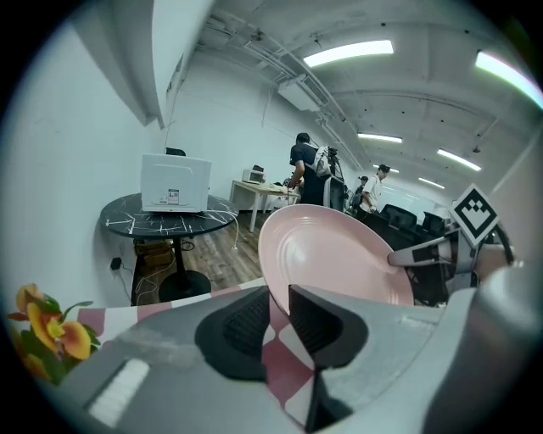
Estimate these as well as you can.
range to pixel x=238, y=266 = 126.5 cm
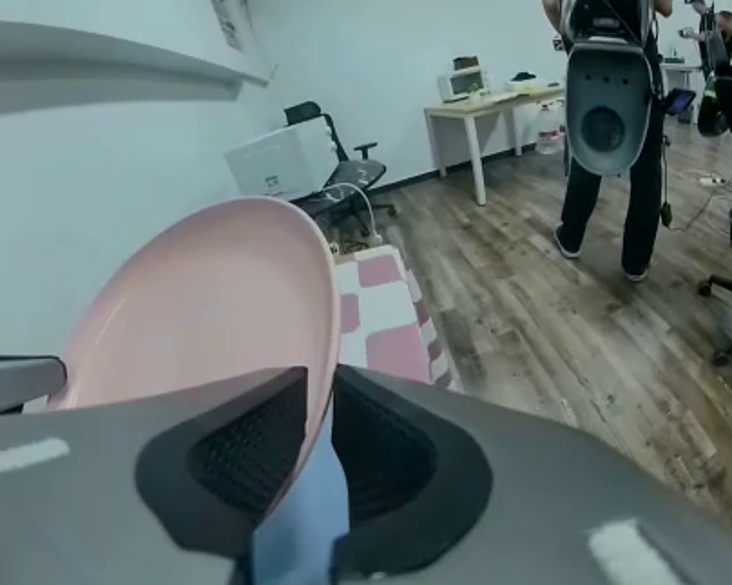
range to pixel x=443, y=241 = 173.4 cm
